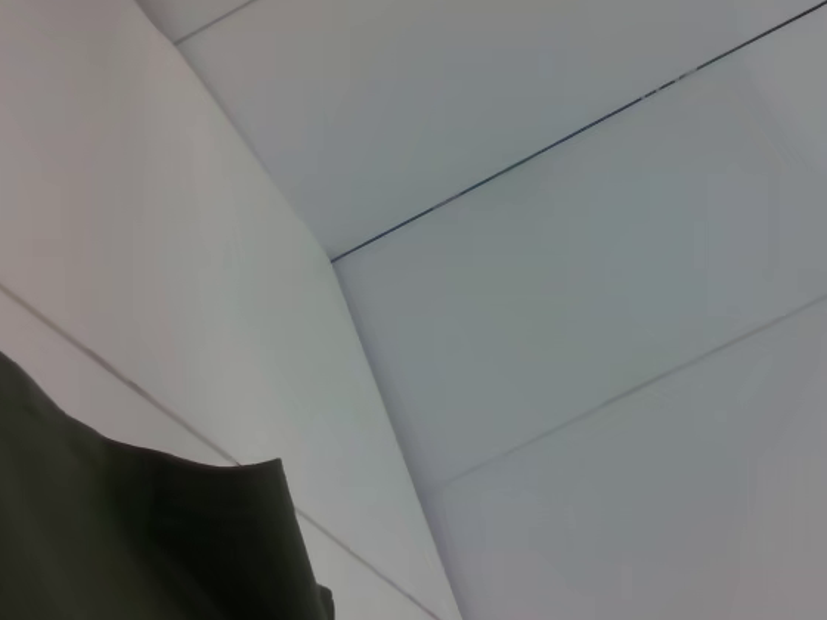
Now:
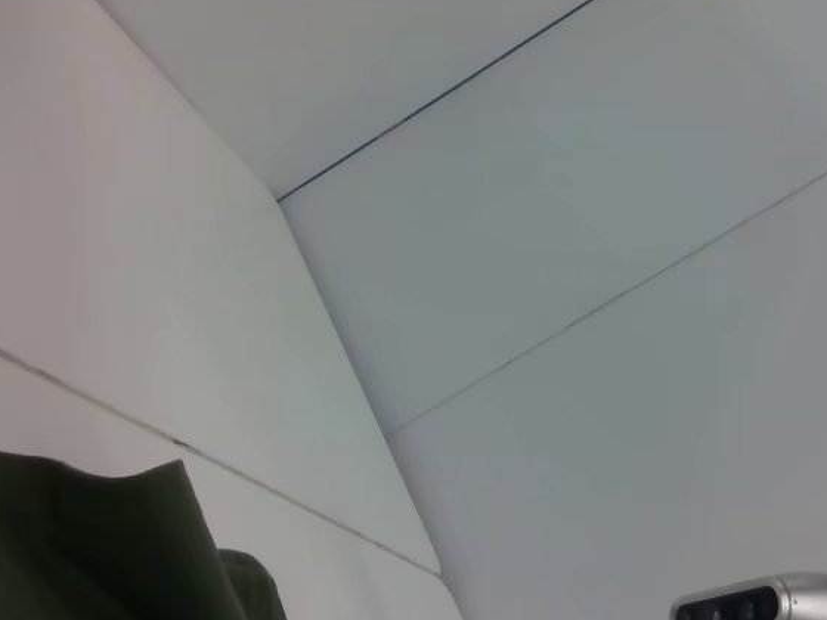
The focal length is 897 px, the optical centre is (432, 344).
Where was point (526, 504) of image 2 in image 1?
[555, 574]
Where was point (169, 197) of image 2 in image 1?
[241, 244]
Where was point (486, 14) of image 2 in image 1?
[545, 101]
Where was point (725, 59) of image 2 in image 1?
[773, 160]
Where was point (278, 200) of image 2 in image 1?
[332, 260]
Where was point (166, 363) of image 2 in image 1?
[235, 394]
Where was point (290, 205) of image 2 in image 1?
[343, 266]
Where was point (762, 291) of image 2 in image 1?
[801, 382]
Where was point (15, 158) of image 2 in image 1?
[119, 192]
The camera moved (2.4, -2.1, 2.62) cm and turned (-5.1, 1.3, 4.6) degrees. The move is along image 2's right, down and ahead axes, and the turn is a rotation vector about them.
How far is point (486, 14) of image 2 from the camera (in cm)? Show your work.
Same point in image 1: (545, 101)
Lens distortion: small
With the camera's turn undone = (545, 101) rotated by (5.1, -1.3, -4.6) degrees = (504, 6)
Parallax in x = 504 - 486 = 18 px
Pixels from centre = 504 - 432 = 72 px
Depth = (focal length * move right - pixels from centre * move ahead) / parallax = (897 * 2.4 - 72 * 2.62) / 18 = (2152.8 - 188.64) / 18 = 1964.16 / 18 = 109.1 cm
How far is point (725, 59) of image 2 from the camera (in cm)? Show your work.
Same point in image 1: (773, 160)
Lens distortion: small
With the camera's turn undone = (773, 160) rotated by (5.1, -1.3, -4.6) degrees = (738, 50)
Parallax in x = 738 - 725 = 13 px
Pixels from centre = 738 - 432 = 306 px
Depth = (focal length * move right - pixels from centre * move ahead) / parallax = (897 * 2.4 - 306 * 2.62) / 13 = (2152.8 - 801.72) / 13 = 1351.08 / 13 = 103.9 cm
